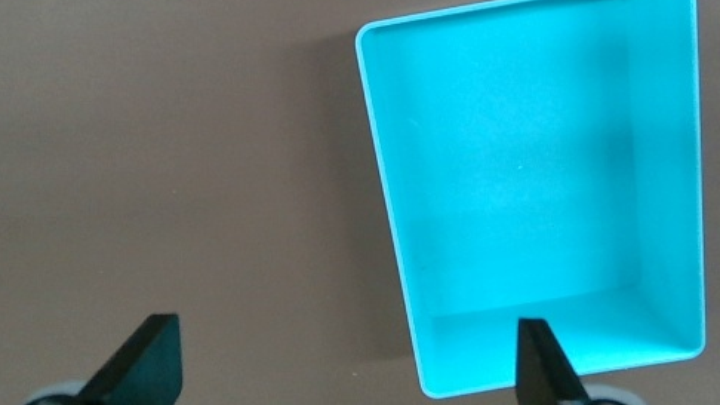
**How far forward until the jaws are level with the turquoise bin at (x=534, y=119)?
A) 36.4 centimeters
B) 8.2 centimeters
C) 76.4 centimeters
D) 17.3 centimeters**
A) 36.4 centimeters

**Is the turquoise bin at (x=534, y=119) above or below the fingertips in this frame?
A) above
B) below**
A) above

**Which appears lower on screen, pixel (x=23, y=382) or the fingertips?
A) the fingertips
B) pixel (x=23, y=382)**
B) pixel (x=23, y=382)

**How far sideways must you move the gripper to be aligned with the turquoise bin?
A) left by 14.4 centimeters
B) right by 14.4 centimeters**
B) right by 14.4 centimeters

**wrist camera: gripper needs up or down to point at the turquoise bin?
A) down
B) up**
B) up

